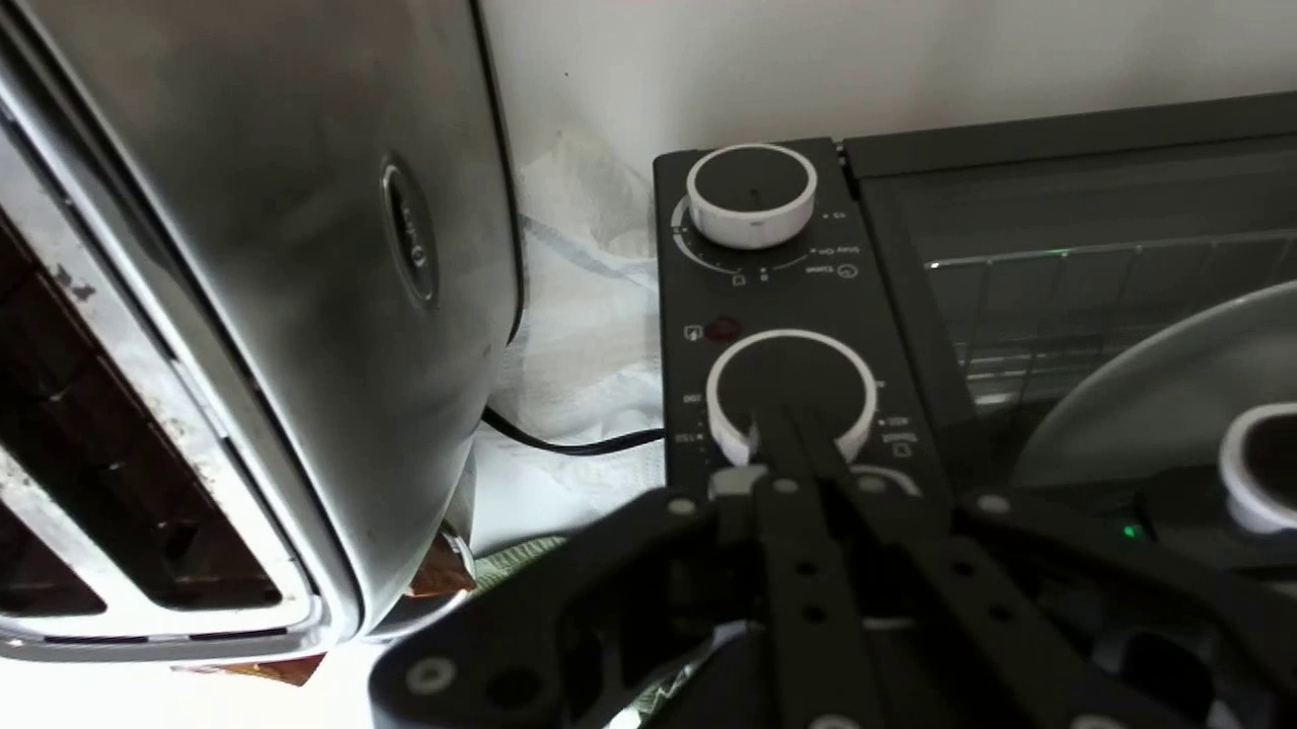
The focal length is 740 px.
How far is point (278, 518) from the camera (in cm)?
17.7
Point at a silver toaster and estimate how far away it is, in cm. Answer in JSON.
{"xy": [263, 269], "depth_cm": 14.7}
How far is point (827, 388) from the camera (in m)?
0.18
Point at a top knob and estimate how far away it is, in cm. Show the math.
Position in the image: (754, 180)
Edges: (688, 196), (814, 196)
Span in pixels = 814 - 688 = 126 px
Physical span: about 3.9 cm
Distance = focal length * physical span / span in pixels = 740 * 3.9 / 126 = 22.9 cm
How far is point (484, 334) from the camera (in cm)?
26.2
